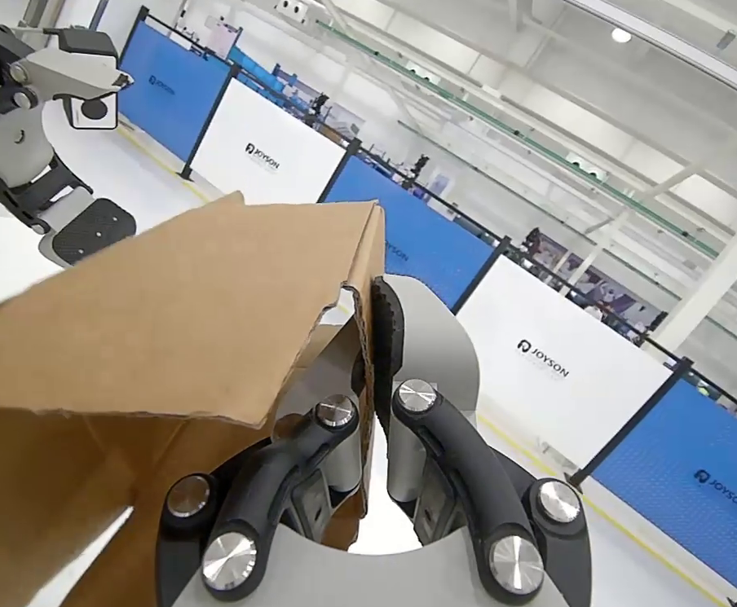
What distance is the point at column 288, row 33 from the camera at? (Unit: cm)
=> 526.1cm.
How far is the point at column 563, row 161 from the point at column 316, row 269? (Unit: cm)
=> 560.7cm.
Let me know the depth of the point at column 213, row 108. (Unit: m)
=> 3.512m.
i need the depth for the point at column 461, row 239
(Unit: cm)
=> 289.1cm.
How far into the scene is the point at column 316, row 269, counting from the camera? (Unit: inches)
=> 4.1in.
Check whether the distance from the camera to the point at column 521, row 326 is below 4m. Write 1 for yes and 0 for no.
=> 1
